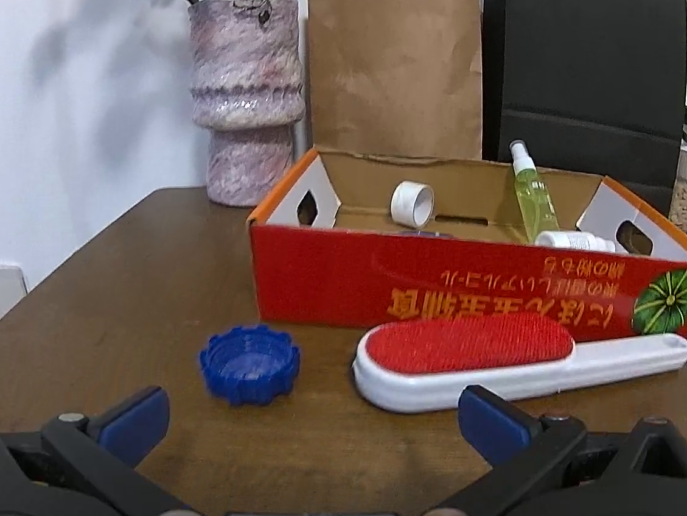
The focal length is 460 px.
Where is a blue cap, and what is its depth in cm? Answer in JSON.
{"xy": [249, 365], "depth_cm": 24.4}
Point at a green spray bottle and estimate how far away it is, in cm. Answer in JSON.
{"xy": [533, 200], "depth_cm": 39.0}
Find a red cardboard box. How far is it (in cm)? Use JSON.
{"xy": [476, 292], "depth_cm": 26.7}
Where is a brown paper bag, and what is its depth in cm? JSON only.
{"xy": [394, 72], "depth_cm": 47.7}
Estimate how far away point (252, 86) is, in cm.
44.4
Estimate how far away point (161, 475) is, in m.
0.191
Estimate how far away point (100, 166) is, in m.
0.638
